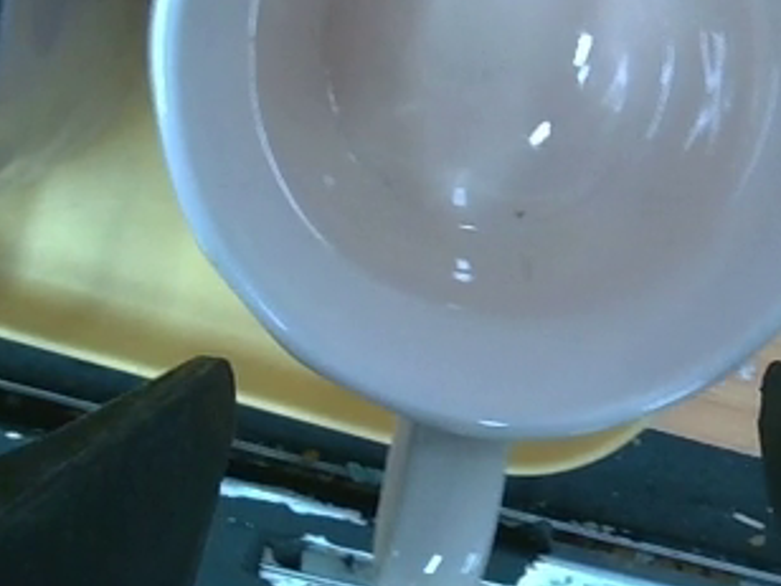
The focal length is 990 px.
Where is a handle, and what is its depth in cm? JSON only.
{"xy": [445, 478], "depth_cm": 13.6}
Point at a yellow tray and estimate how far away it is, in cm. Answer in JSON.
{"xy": [82, 267], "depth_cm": 20.2}
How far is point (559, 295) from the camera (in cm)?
14.7
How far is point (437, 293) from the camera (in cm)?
14.7
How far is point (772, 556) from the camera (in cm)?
24.9
